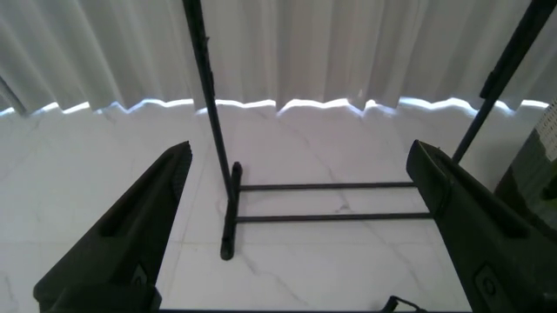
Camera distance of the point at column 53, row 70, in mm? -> 1353 millimeters
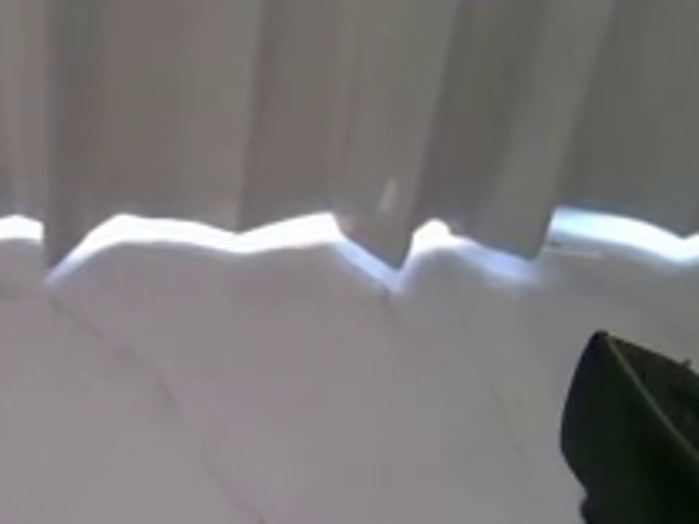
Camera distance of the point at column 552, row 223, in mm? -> 1509 millimeters
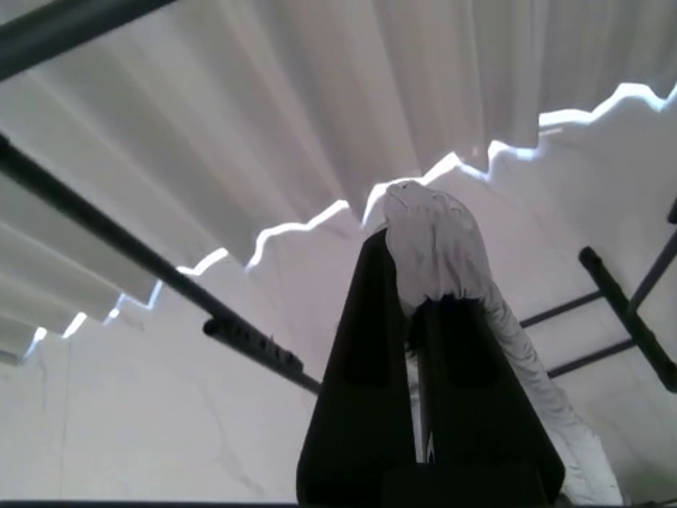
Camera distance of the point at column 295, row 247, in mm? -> 1535 millimeters
